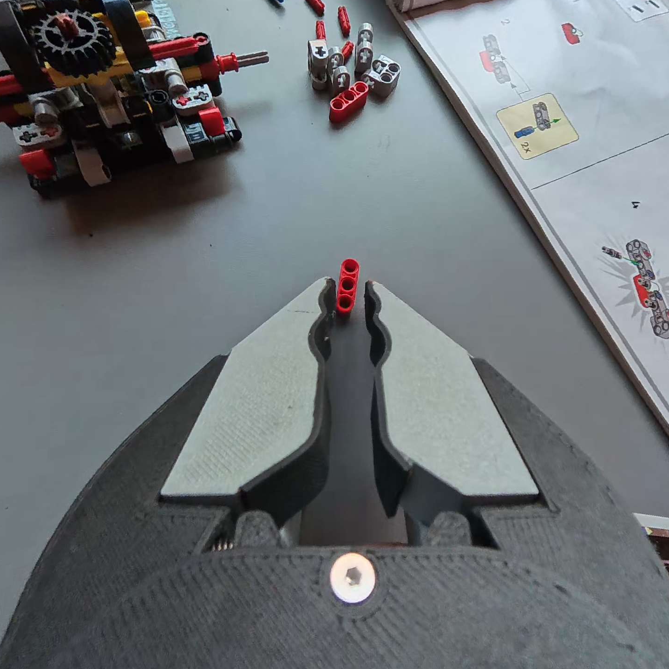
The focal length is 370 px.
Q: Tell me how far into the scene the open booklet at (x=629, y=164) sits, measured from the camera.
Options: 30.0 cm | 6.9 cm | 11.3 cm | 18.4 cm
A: 18.4 cm
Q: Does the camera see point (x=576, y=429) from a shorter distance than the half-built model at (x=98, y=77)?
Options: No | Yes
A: No
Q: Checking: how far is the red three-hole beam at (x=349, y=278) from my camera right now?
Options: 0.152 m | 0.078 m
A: 0.152 m
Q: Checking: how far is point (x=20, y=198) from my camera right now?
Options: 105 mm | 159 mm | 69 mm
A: 159 mm
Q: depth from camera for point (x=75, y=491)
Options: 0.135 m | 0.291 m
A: 0.135 m
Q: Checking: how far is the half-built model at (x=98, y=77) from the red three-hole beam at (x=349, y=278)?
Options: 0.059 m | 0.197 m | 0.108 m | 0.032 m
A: 0.108 m
